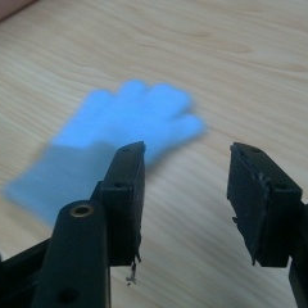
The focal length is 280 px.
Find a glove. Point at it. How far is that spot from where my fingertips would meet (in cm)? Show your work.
Where the fingertips would meet: pixel (181, 170), depth ≈ 11.2 cm
Glove: pixel (126, 129), depth ≈ 18.3 cm
Forward = object depth - fingertip depth = 18.3 - 11.2 = 7.1 cm
Right of the fingertips ≈ -3.1 cm
Down from the fingertips ≈ -2.3 cm
Total distance = sqrt(forward^2 + right^2 + down^2) = sqrt(7.1^2 + (-3.1)^2 + (-2.3)^2) = 8.1 cm
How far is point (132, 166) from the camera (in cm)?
8.5
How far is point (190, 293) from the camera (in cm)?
14.1
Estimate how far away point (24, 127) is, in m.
0.20
